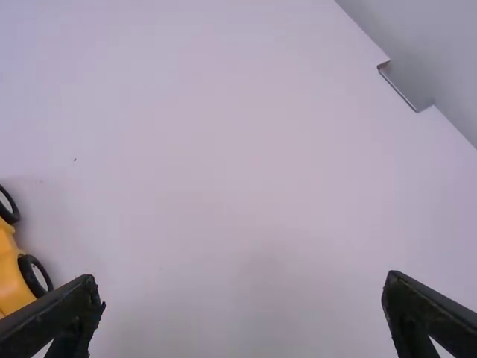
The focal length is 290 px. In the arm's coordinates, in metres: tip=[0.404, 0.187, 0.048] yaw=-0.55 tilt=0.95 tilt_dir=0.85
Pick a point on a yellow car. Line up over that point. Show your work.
Yellow car: at (25, 281)
Spot straight below the gripper: (207, 309)
Error right in the picture ~ -0.087 m
Error up in the picture ~ 0.009 m
Picture right, in the arm's axes = (cos(yaw), sin(yaw)) = (cos(-0.55), sin(-0.55)) = (0.853, -0.523)
Picture up, in the arm's axes = (-sin(yaw), cos(yaw)) = (0.523, 0.853)
Move = error right * picture right + error up * picture up = -0.087 * (0.853, -0.523) + 0.009 * (0.523, 0.853) = (-0.070, 0.053) m
Goal = tip + move = (0.404, 0.187) + (-0.070, 0.053) = (0.334, 0.240) m
Length of the move = sqrt((-0.070)**2 + 0.053**2) = 0.088 m
Lined up already (within 0.02 m)? 0.088 >= 0.02, so no
